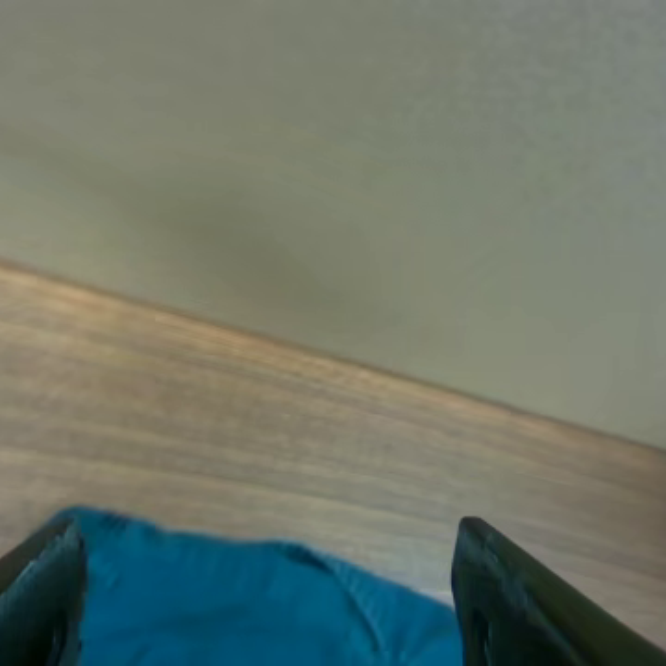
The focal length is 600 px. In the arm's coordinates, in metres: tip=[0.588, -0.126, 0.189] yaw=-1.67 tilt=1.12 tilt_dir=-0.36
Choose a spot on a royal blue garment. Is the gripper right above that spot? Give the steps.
Royal blue garment: at (197, 600)
Going straight down, the gripper lands at: (33, 661)
Offset right in the picture ≈ 0.061 m
Offset up in the picture ≈ 0.026 m
Picture right, in the arm's axes = (cos(yaw), sin(yaw)) = (cos(-1.67), sin(-1.67)) = (-0.099, -0.995)
Picture up, in the arm's axes = (-sin(yaw), cos(yaw)) = (0.995, -0.099)
Move = offset right × picture right + offset up × picture up = 0.061 × (-0.099, -0.995) + 0.026 × (0.995, -0.099) = (0.020, -0.063) m
New position = tip + move = (0.588, -0.126) + (0.020, -0.063) = (0.608, -0.189) m
Distance to move = √(0.020² + (-0.063)²) = 0.066 m
Lined up (within 0.02 m)? 0.066 ≥ 0.02, so no
